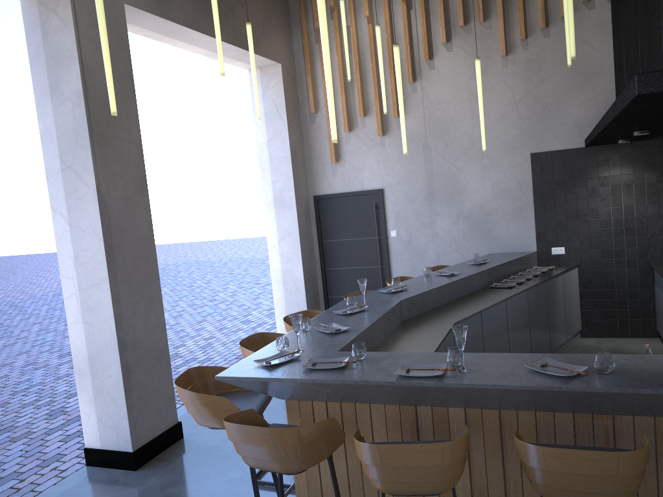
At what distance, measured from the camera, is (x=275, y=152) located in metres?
7.74

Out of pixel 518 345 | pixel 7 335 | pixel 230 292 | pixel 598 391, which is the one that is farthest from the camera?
pixel 230 292

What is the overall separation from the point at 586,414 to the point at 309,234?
567 cm

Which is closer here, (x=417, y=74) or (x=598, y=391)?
(x=598, y=391)

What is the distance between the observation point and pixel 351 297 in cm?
475

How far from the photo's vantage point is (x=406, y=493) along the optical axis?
2372 mm

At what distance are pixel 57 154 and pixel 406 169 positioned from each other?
173 inches

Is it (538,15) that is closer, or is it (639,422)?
(639,422)

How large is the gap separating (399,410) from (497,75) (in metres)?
5.23

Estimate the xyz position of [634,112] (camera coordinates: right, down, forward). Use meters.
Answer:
(1.52, -0.68, 2.88)

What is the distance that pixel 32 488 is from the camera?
4601 mm

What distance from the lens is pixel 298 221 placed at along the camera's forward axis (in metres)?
7.76

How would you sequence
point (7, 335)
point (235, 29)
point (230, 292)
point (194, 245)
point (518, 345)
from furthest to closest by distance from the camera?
point (194, 245) > point (230, 292) > point (7, 335) > point (235, 29) > point (518, 345)

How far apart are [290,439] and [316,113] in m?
6.02

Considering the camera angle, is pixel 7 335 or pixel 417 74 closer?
pixel 417 74

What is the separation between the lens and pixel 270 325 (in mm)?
9773

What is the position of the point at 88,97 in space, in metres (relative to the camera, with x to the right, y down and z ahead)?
(-1.87, -1.16, 4.40)

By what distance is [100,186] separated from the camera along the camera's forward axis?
176 inches

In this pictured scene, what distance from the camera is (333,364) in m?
3.20

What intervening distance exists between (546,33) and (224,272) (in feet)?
43.2

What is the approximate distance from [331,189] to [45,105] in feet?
13.6

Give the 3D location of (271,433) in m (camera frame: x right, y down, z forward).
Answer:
(-0.27, 0.82, 2.55)

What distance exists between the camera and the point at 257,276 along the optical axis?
1649cm
